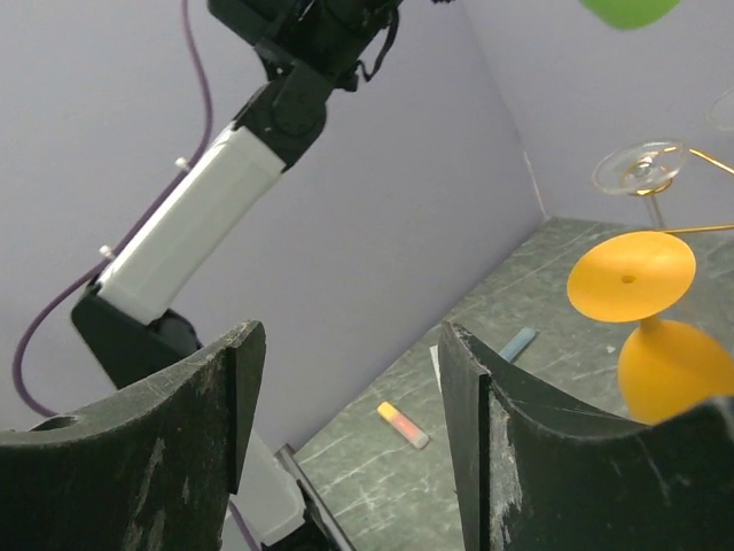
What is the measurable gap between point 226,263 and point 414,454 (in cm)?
40.2

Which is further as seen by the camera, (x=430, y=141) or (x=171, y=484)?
(x=430, y=141)

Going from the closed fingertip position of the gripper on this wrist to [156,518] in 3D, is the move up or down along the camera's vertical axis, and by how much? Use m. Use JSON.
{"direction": "down", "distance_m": 0.019}

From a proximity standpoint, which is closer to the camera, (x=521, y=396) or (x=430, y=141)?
(x=521, y=396)

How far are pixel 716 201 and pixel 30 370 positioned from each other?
101.5 centimetres

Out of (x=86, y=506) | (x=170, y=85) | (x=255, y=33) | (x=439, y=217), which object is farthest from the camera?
(x=439, y=217)

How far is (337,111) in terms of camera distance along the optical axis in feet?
2.652

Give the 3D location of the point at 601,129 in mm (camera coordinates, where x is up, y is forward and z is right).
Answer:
(242, 816, 388)

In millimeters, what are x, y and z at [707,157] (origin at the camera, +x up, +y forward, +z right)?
(168, 698, 485)

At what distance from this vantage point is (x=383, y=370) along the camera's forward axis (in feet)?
3.043

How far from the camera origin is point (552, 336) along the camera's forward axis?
770mm

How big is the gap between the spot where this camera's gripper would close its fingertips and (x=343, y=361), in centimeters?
76.4

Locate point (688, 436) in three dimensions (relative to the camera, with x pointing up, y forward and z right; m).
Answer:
(-0.012, 0.037, 0.024)

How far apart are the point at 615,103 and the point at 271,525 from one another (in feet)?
2.485

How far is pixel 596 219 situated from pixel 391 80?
473 millimetres

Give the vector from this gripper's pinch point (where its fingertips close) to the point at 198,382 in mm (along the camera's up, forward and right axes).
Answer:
(-3, -53, -28)

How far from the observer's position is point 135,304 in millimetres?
403

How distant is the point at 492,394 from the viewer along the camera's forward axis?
8.9cm

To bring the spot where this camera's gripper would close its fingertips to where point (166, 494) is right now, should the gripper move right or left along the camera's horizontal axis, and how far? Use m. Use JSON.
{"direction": "left", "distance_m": 0.027}

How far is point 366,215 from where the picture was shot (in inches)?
34.16

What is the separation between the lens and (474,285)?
1007 millimetres

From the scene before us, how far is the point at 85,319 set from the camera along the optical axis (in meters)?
0.385

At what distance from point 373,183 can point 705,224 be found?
1.764ft

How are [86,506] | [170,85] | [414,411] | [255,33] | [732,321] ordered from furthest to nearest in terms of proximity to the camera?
[414,411] → [170,85] → [732,321] → [255,33] → [86,506]

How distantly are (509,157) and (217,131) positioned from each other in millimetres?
573

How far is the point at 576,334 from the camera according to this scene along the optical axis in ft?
2.456

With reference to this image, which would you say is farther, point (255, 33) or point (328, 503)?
point (328, 503)
